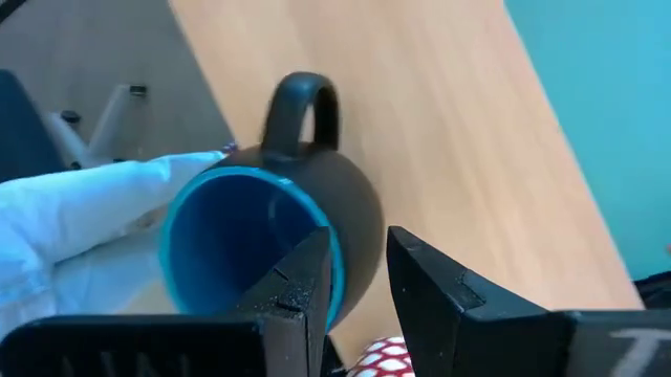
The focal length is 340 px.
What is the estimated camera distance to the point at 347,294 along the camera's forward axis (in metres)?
0.14

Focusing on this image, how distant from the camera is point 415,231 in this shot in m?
0.23

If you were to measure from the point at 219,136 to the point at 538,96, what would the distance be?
1.28m

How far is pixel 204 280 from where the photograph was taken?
6.86 inches

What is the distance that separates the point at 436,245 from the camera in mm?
230

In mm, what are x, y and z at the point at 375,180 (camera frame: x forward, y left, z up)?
(233, -29, 5)

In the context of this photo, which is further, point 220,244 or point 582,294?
point 582,294

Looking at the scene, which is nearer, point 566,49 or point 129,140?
point 566,49

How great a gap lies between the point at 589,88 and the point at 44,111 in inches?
80.45

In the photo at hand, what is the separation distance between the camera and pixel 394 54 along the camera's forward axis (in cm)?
21.7

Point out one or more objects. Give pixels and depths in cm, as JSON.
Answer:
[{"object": "handle", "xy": [302, 105], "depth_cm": 15.2}]

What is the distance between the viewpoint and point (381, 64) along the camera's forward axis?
221mm

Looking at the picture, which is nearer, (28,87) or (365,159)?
(365,159)

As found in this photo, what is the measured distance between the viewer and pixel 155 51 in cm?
136.5

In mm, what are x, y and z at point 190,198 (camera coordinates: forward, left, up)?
(154, 65, -5)

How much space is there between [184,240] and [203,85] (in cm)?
130.8

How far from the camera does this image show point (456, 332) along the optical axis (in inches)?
2.36

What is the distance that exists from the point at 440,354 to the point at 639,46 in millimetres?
379
